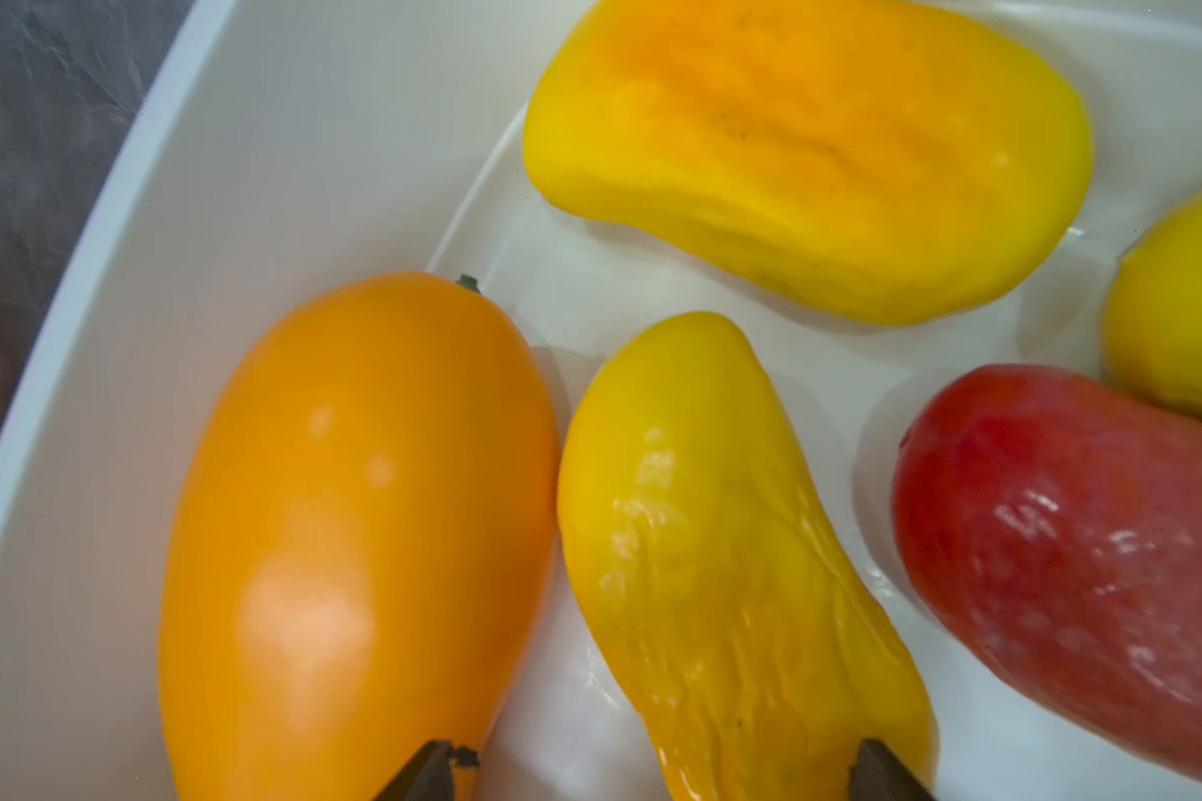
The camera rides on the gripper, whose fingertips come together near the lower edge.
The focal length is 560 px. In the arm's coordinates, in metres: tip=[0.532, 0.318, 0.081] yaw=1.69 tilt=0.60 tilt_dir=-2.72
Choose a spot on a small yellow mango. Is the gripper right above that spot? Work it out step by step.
Small yellow mango: at (737, 619)
Where the gripper would land: (667, 744)
Gap right in the image ≈ 0.013 m
Gap up in the image ≈ 0.023 m
Image right, in the arm's axes = (cos(yaw), sin(yaw)) = (cos(1.69), sin(1.69)) = (-0.119, 0.993)
Image up, in the arm's axes = (-sin(yaw), cos(yaw)) = (-0.993, -0.119)
Move = gap right · image right + gap up · image up = 0.013 · (-0.119, 0.993) + 0.023 · (-0.993, -0.119) = (-0.024, 0.010) m
Goal = tip + move = (0.532, 0.318) + (-0.024, 0.010) = (0.508, 0.328) m
Length of the move = √((-0.024)² + 0.010²) = 0.026 m
Lined up (within 0.02 m)? 0.026 ≥ 0.02, so no
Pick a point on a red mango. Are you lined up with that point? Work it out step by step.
Red mango: at (1170, 613)
Where the gripper would land: (667, 744)
Gap right in the image ≈ 0.085 m
Gap up in the image ≈ 0.025 m
Image right, in the arm's axes = (cos(yaw), sin(yaw)) = (cos(1.69), sin(1.69)) = (-0.119, 0.993)
Image up, in the arm's axes = (-sin(yaw), cos(yaw)) = (-0.993, -0.119)
Move = gap right · image right + gap up · image up = 0.085 · (-0.119, 0.993) + 0.025 · (-0.993, -0.119) = (-0.035, 0.081) m
Goal = tip + move = (0.532, 0.318) + (-0.035, 0.081) = (0.497, 0.399) m
Length of the move = √((-0.035)² + 0.081²) = 0.088 m
Lined up (within 0.02 m)? 0.088 ≥ 0.02, so no
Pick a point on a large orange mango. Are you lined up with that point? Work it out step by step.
Large orange mango: at (351, 568)
Where the gripper would land: (667, 744)
Gap right in the image ≈ -0.061 m
Gap up in the image ≈ 0.030 m
Image right, in the arm's axes = (cos(yaw), sin(yaw)) = (cos(1.69), sin(1.69)) = (-0.119, 0.993)
Image up, in the arm's axes = (-sin(yaw), cos(yaw)) = (-0.993, -0.119)
Move = gap right · image right + gap up · image up = -0.061 · (-0.119, 0.993) + 0.030 · (-0.993, -0.119) = (-0.023, -0.064) m
Goal = tip + move = (0.532, 0.318) + (-0.023, -0.064) = (0.509, 0.254) m
Length of the move = √((-0.023)² + (-0.064)²) = 0.068 m
Lined up (within 0.02 m)? 0.068 ≥ 0.02, so no
